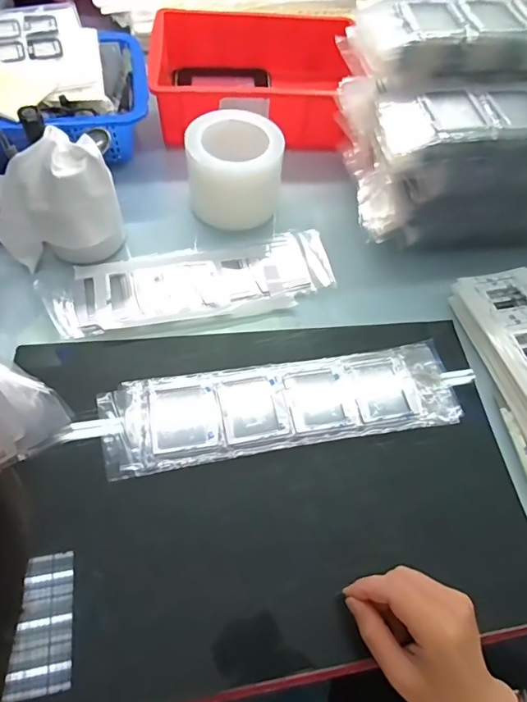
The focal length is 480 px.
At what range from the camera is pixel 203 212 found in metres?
0.58

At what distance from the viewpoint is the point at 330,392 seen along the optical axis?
0.47 m

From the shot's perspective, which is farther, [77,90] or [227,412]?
[77,90]

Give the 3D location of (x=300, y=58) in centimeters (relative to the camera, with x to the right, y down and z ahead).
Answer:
(5.4, -43.2, 70.3)

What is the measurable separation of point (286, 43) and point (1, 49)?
380 mm

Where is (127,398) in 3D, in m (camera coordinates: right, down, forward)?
(-0.130, 0.045, 0.455)

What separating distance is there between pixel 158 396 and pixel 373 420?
0.21m

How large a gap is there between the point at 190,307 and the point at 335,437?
20.4 centimetres

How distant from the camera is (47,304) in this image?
499 millimetres

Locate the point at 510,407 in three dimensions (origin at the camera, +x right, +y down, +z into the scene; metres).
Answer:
(0.246, 0.056, 0.475)

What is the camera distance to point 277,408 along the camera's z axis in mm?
453

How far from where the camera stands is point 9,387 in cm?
43.1

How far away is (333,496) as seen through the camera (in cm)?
43.7

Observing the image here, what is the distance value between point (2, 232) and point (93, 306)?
5.09 inches

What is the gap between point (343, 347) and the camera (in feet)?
1.67

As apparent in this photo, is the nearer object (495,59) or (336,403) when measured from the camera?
(336,403)

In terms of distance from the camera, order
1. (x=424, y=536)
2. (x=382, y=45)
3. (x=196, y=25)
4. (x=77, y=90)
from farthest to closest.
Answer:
(x=196, y=25) > (x=77, y=90) > (x=382, y=45) > (x=424, y=536)

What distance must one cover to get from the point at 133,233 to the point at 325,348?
0.29m

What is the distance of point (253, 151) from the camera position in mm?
530

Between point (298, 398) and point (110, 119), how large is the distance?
0.40m

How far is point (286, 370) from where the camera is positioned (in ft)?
1.57

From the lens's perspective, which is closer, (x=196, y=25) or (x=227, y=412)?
(x=227, y=412)

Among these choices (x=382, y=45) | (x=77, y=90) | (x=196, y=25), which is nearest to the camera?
(x=382, y=45)
